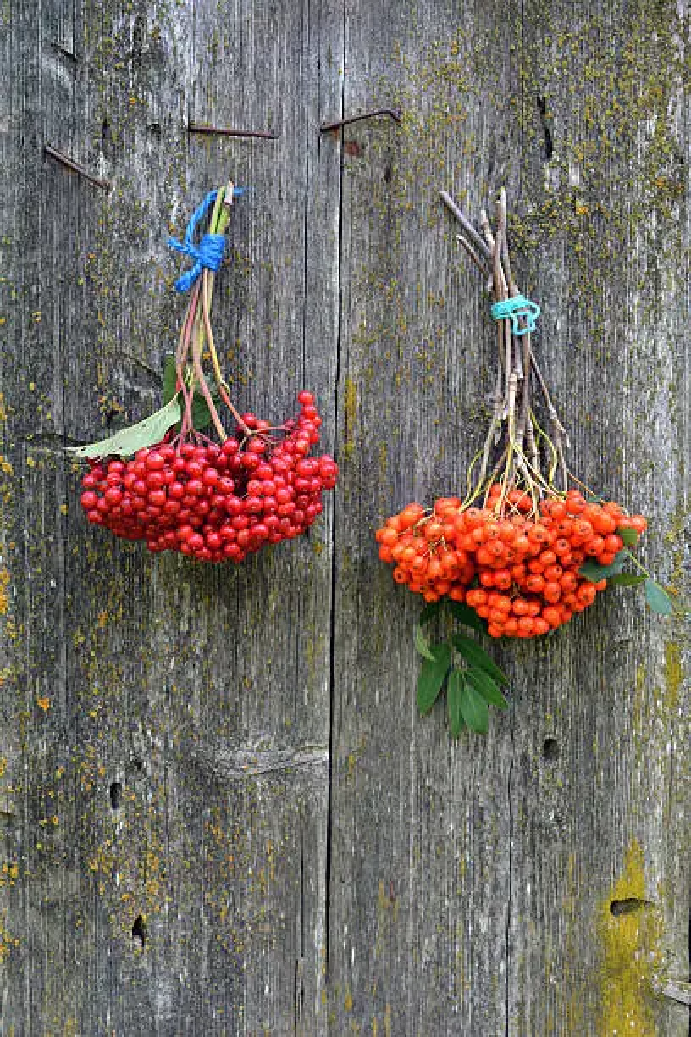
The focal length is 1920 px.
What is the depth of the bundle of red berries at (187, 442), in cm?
91.5
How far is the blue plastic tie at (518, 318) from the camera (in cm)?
96.5
